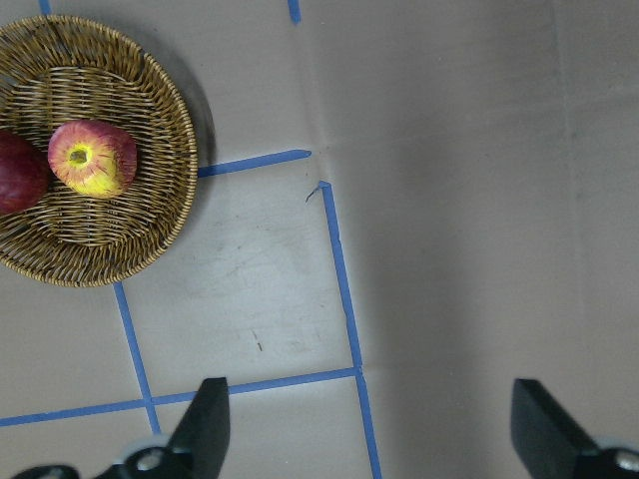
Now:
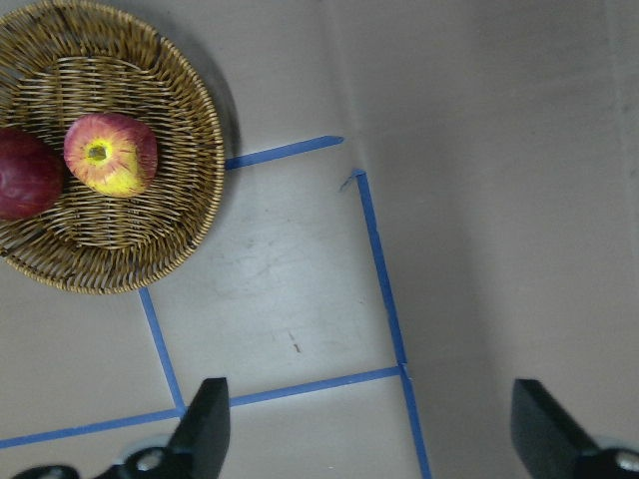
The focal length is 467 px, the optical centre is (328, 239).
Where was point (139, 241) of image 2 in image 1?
[116, 240]
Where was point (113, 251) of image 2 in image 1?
[91, 248]
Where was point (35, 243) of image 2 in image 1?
[18, 238]
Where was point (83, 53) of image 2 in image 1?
[73, 64]
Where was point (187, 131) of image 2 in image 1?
[166, 139]
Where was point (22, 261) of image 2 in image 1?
[5, 254]
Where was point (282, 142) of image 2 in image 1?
[253, 153]
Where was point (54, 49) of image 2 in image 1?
[47, 59]
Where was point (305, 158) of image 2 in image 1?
[274, 169]
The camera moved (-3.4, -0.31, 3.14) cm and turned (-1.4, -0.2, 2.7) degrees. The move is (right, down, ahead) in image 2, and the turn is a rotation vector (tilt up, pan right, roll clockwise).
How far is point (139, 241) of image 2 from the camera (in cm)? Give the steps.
In image 1: (116, 240)
Lens distortion: small
With the camera's turn undone = (116, 240) rotated by (1.4, 0.2, -2.7) degrees = (118, 239)
Shift in x = 118 - 139 = -21 px
Pixels from centre = 118 - 328 = -210 px
Depth = (focal length * move right - pixels from centre * move ahead) / shift = (467 * (-3.4) - (-210) * 3.14) / (-21) = (-1587.8 - (-659.4)) / (-21) = -928.4 / (-21) = 44.2 cm
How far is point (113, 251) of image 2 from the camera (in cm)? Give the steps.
In image 1: (91, 248)
Lens distortion: small
With the camera's turn undone = (91, 248) rotated by (1.4, 0.2, -2.7) degrees = (94, 248)
Shift in x = 94 - 113 = -19 px
Pixels from centre = 94 - 328 = -234 px
Depth = (focal length * move right - pixels from centre * move ahead) / shift = (467 * (-3.4) - (-234) * 3.14) / (-19) = (-1587.8 - (-734.76)) / (-19) = -853.04 / (-19) = 44.9 cm
